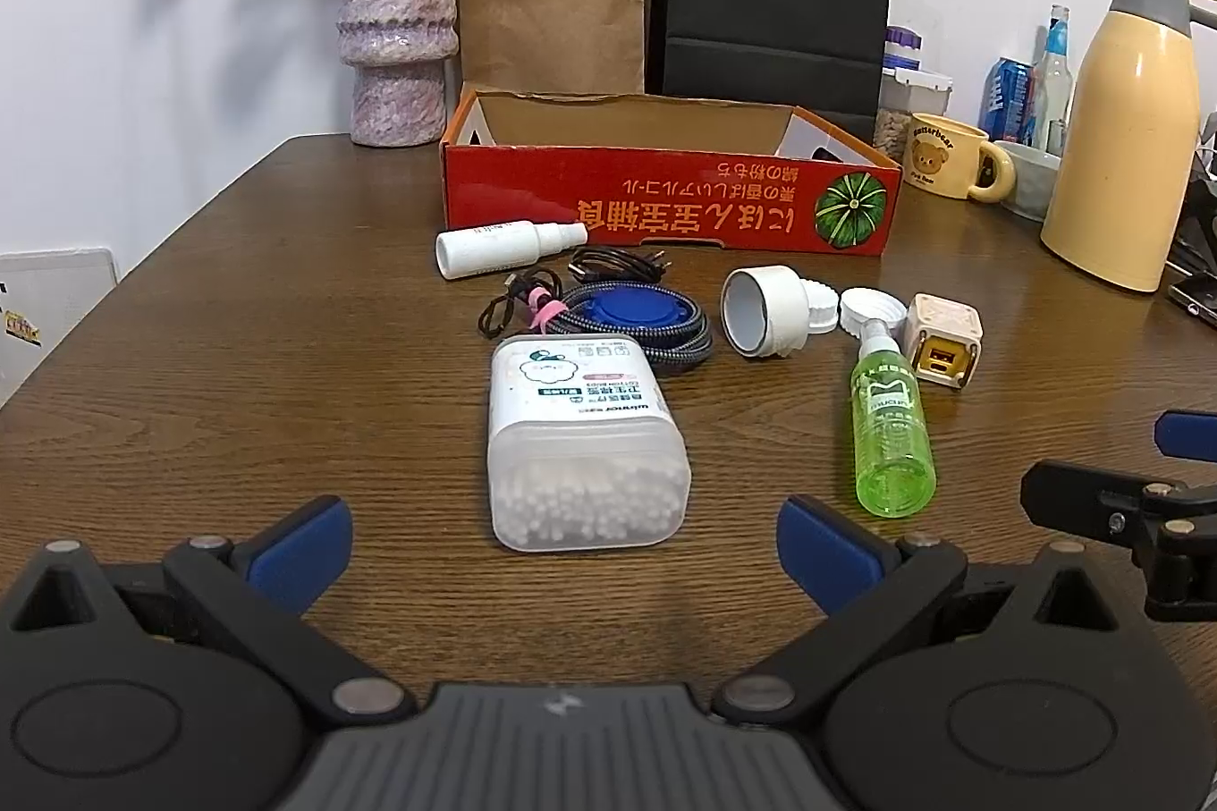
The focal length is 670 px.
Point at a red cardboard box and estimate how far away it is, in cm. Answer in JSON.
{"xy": [641, 169], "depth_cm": 42.8}
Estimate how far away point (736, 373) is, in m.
0.33
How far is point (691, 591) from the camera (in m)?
0.21
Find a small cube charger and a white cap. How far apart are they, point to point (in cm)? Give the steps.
Small cube charger: pixel (944, 331), depth ~ 30.7 cm
White cap: pixel (771, 310), depth ~ 31.2 cm
Difference across the image ~ 9.8 cm
Depth difference = 31.2 - 30.7 = 0.5 cm
Straight-line distance = sqrt(difference across the image**2 + depth difference**2) = sqrt(9.8**2 + 0.5**2) = 9.8 cm
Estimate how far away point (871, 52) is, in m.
0.64
